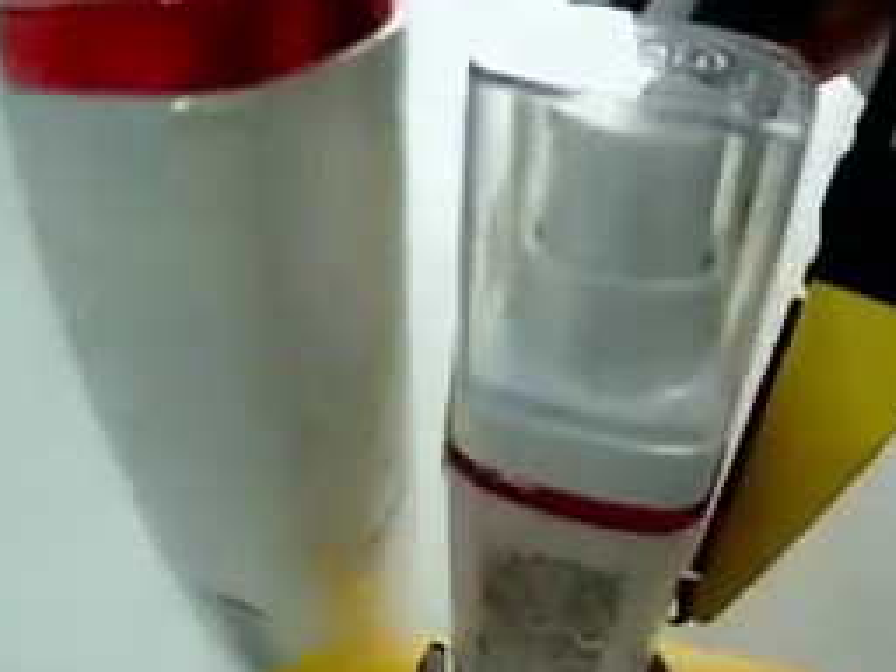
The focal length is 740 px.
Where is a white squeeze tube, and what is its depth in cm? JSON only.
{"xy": [638, 159], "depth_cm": 5.1}
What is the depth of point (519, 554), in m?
0.07
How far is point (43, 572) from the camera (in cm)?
13.5
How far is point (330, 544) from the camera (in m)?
0.09
